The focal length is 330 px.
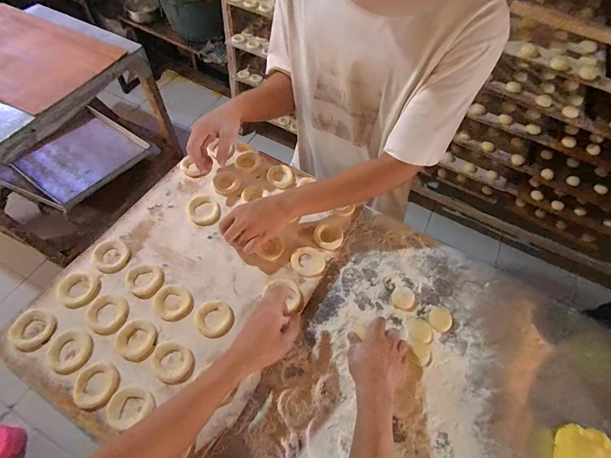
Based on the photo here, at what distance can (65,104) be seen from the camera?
1.16 m

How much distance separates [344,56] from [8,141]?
3.709 feet

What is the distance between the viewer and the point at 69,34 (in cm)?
129.5

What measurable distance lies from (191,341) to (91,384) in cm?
16.6

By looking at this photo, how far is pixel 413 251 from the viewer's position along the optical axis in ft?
2.33

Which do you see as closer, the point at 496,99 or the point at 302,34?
the point at 302,34

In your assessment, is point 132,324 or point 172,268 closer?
point 132,324

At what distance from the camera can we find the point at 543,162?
138.5 cm

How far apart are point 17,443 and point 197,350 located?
4.201 ft

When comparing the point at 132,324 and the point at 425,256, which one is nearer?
the point at 132,324

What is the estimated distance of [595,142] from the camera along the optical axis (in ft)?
4.09

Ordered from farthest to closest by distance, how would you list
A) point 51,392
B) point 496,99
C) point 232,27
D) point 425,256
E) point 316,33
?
point 232,27
point 496,99
point 425,256
point 316,33
point 51,392

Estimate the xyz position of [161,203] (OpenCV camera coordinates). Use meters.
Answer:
(-0.311, -0.055, 0.707)

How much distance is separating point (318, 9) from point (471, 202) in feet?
4.84

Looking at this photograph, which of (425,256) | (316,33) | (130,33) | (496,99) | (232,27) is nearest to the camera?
(316,33)

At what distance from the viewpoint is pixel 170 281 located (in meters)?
0.62

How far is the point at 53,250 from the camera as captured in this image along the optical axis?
144.2 cm

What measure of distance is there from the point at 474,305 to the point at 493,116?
3.187 feet

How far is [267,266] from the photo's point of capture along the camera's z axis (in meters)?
0.63

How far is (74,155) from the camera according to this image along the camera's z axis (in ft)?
5.49

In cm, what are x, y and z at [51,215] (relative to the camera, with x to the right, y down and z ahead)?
(-112.7, -5.9, 145.1)

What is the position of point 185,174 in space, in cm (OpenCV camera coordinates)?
(-27.4, -12.4, 74.6)

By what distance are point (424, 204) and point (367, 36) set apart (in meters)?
1.45
